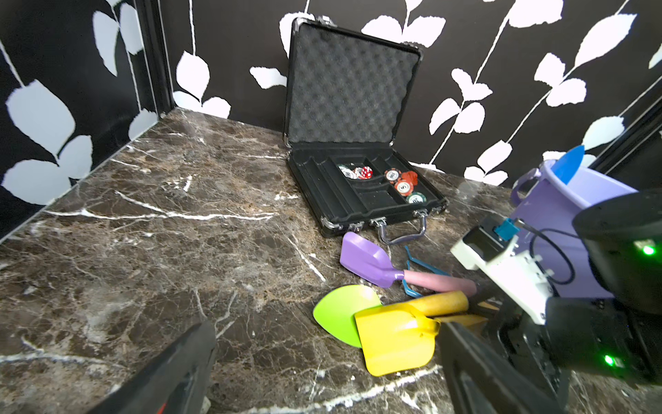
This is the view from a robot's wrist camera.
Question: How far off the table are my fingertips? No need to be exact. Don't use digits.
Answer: eighteen centimetres

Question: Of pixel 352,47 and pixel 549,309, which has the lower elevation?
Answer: pixel 549,309

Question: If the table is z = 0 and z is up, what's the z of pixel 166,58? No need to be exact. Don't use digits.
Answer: nine centimetres

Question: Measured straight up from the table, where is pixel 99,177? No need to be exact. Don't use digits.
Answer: zero centimetres

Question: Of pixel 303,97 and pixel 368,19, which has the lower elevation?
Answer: pixel 303,97

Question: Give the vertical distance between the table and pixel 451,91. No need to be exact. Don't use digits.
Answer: eighteen centimetres

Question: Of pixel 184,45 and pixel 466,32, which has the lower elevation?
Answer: pixel 184,45

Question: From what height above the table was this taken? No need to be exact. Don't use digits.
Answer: twenty-seven centimetres

